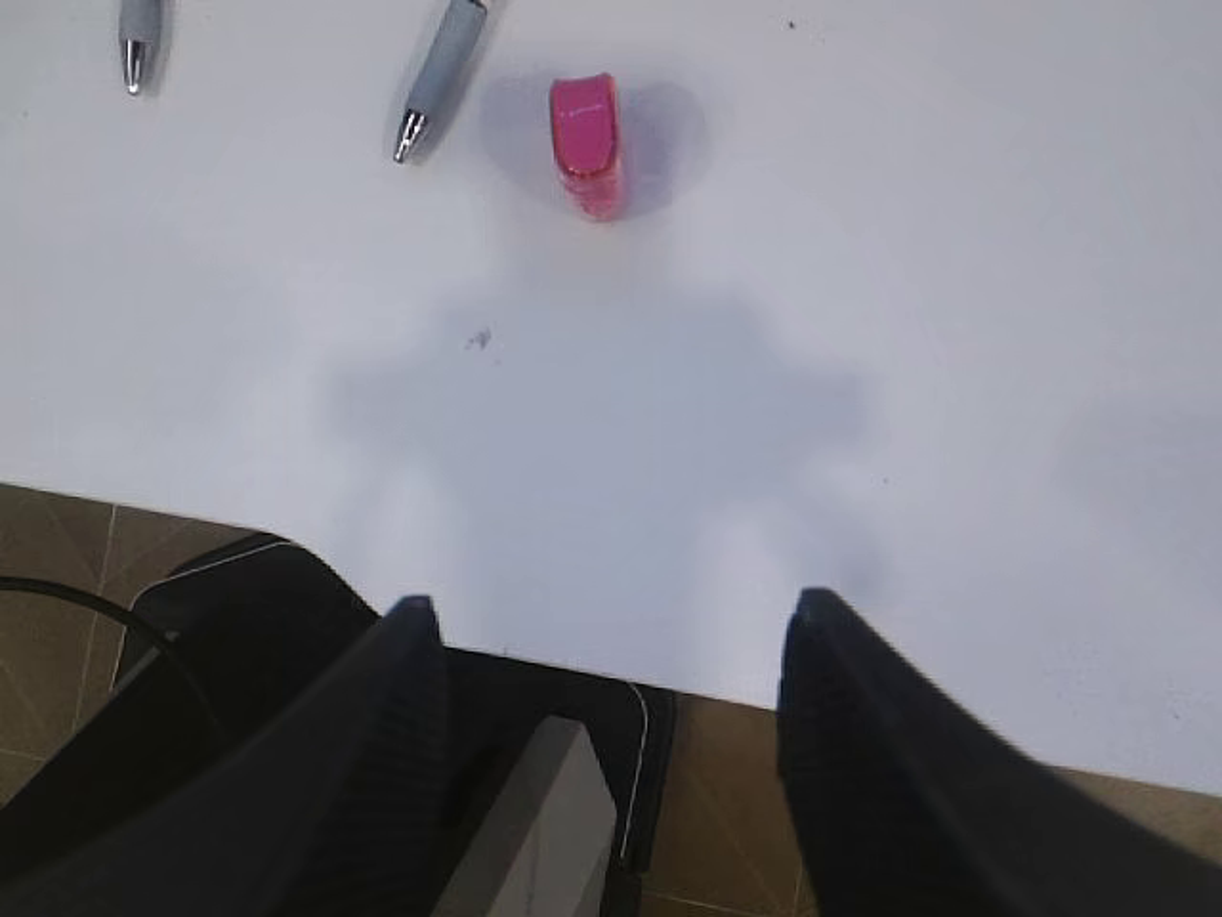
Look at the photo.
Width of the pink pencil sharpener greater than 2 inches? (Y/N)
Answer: N.
